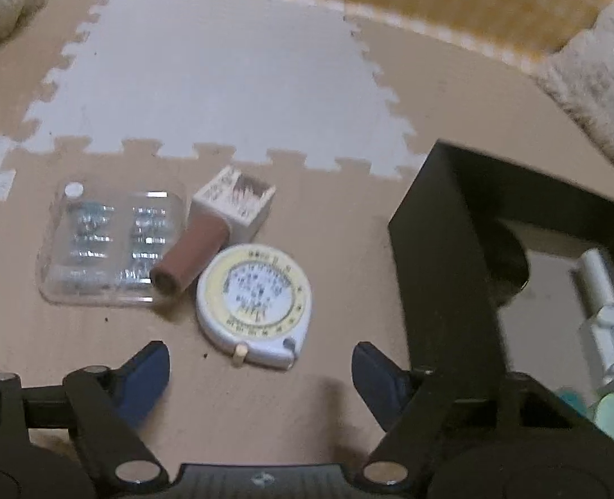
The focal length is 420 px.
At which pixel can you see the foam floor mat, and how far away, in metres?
(240, 89), 0.303 metres

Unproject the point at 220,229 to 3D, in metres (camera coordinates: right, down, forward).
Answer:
(-0.040, -0.009, 0.189)

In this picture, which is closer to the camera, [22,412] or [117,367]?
[22,412]

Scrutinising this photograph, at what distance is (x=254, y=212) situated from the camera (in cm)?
20.0

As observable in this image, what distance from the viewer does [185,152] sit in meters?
0.25

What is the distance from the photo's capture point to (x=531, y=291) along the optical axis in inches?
10.06

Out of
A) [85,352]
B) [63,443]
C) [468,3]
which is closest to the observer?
[63,443]

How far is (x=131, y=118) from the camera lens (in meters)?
0.25

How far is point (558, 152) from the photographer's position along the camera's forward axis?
1.343ft

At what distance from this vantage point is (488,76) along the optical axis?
476mm

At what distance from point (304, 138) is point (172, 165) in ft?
0.31

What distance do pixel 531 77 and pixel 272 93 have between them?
46.5 centimetres

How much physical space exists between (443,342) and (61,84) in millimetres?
307

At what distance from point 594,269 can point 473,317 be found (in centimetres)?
17.8

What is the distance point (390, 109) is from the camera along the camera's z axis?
343mm

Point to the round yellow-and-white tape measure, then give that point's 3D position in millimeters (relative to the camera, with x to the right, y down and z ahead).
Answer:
(254,304), at (-22, 24, 179)

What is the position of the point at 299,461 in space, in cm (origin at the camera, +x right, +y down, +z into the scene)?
(-0.1, 8.9, 16.1)

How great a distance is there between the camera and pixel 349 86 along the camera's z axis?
34.8 centimetres

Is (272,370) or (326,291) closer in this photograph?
(272,370)
